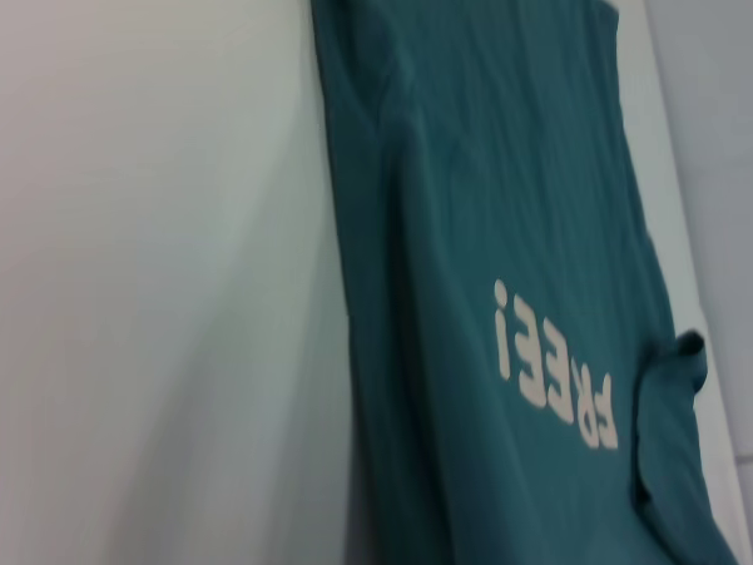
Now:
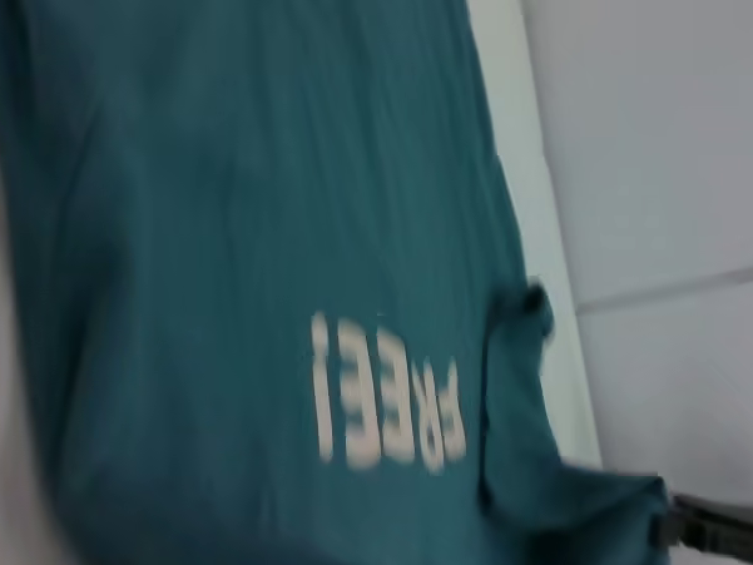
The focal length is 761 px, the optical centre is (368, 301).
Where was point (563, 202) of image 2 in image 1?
[719, 350]
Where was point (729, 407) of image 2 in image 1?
out of view
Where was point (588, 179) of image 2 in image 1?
[746, 329]
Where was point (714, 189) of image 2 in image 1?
out of view
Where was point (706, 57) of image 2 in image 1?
out of view
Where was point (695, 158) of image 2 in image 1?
out of view
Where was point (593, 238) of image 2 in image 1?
out of view
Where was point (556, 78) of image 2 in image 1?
[710, 229]
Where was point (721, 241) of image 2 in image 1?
out of view
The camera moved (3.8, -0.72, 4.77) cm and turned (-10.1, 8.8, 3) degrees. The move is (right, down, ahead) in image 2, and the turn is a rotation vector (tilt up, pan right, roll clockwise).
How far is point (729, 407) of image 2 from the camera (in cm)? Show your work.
Same point in image 1: out of view, so can't triangulate
Depth by eye ≈ 80.8 cm
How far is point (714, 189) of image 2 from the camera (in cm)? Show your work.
Same point in image 1: out of view, so can't triangulate
Depth by eye ≈ 84.7 cm
